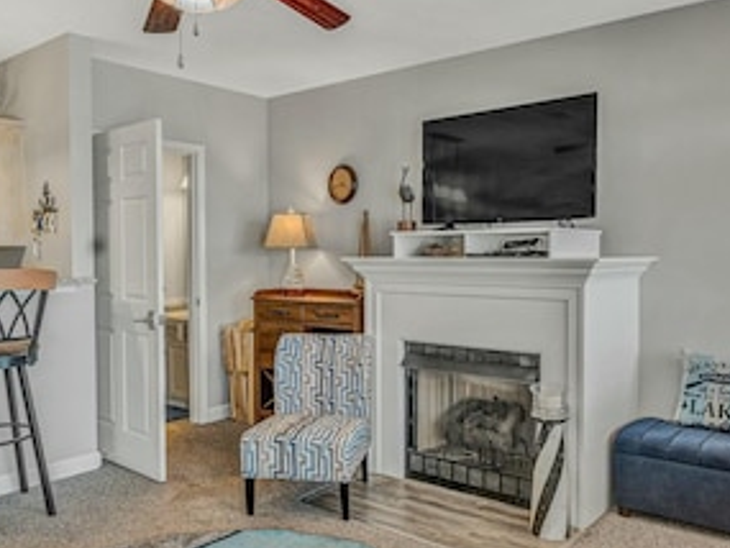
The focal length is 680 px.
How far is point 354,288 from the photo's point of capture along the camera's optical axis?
4.92 meters

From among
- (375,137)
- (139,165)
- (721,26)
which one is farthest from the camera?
(375,137)

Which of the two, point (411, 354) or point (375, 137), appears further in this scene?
point (375, 137)

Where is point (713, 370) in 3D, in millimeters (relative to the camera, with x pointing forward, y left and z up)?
(3406, -1775, -494)

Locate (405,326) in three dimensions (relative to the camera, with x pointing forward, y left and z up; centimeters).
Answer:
(394, -24, -31)

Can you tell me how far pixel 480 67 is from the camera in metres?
4.31

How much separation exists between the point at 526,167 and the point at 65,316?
283 centimetres

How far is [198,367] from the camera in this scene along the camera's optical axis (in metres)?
5.15

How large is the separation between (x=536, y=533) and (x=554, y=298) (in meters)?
1.12

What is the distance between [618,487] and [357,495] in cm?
136

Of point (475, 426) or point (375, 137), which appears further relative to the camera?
point (375, 137)

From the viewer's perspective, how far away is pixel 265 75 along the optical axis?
4.93 m

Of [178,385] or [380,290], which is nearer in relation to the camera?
[380,290]

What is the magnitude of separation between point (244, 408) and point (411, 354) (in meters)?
1.77

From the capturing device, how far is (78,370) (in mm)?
3991

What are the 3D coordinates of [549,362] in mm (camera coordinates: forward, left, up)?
(3342, -918, -445)

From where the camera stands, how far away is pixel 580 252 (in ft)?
11.6

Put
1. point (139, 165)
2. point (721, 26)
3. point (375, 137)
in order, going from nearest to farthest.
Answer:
point (721, 26) < point (139, 165) < point (375, 137)

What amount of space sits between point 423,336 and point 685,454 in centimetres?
146

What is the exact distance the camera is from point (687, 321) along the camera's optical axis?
3537mm

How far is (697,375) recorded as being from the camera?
11.3ft

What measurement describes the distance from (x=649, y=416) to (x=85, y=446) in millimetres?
3251

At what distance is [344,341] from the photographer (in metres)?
3.69
